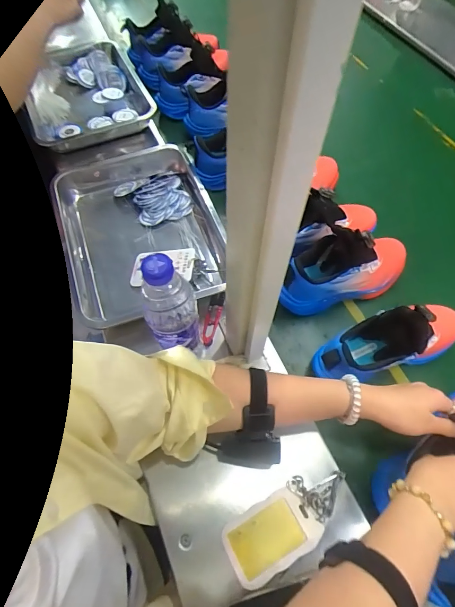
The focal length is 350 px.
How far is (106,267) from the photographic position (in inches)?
24.48

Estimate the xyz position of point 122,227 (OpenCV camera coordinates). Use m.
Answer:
(-0.198, -0.144, 0.655)

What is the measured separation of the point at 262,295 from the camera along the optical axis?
387 mm

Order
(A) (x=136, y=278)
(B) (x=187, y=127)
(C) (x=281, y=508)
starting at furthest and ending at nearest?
(B) (x=187, y=127)
(A) (x=136, y=278)
(C) (x=281, y=508)

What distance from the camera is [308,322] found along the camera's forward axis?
0.59 meters

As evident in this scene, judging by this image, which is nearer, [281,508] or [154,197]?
[281,508]

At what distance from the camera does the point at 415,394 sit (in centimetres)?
39.9

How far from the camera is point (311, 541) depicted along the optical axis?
0.41 m

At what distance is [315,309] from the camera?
0.58m

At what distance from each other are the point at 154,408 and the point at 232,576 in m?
0.23

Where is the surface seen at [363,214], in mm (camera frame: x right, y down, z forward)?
(243, -160, 619)

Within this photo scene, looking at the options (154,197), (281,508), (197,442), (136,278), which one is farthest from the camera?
(154,197)

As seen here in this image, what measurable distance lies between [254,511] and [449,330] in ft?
1.29

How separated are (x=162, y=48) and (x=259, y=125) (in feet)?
2.51

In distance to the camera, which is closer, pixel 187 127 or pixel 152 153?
pixel 152 153

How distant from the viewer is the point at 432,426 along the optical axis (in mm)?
387

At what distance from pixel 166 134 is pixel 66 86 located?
296 mm

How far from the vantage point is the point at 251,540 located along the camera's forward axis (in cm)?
41.4

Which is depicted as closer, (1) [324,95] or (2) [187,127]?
(1) [324,95]

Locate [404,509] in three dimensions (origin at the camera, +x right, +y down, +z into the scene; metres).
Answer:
(0.160, 0.186, 0.313)

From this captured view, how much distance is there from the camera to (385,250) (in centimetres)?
58.8

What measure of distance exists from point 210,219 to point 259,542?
0.50 metres

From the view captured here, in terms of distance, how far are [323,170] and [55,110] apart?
0.66 metres
